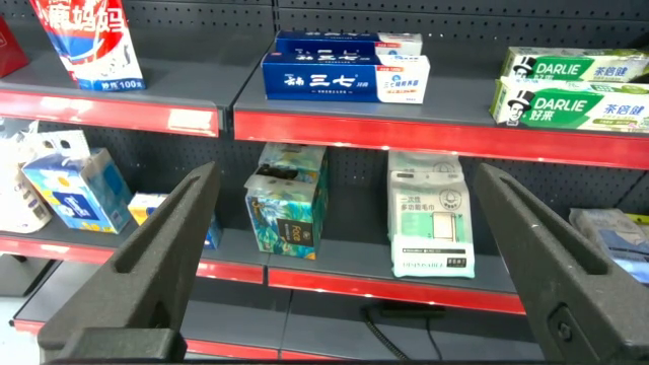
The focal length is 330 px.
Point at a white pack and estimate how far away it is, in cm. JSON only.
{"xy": [431, 212], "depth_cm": 73.3}
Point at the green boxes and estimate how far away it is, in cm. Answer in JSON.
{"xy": [573, 86], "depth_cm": 41.7}
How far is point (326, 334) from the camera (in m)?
0.970
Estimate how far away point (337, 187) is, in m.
0.929
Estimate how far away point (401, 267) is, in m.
0.703
